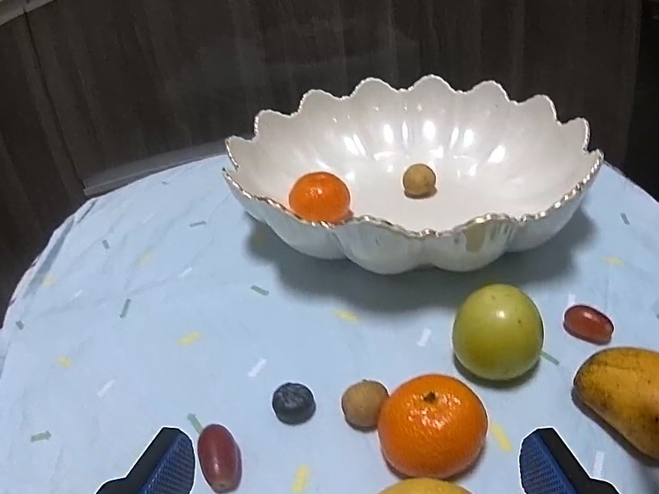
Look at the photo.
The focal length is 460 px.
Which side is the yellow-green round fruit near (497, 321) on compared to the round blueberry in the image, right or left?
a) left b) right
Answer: b)
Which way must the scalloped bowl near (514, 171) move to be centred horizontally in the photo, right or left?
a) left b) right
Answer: a)
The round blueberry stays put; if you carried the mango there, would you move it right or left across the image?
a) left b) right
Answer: a)
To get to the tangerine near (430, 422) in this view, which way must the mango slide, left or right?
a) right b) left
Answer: b)
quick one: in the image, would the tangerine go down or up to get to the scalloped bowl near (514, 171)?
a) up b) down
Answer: a)
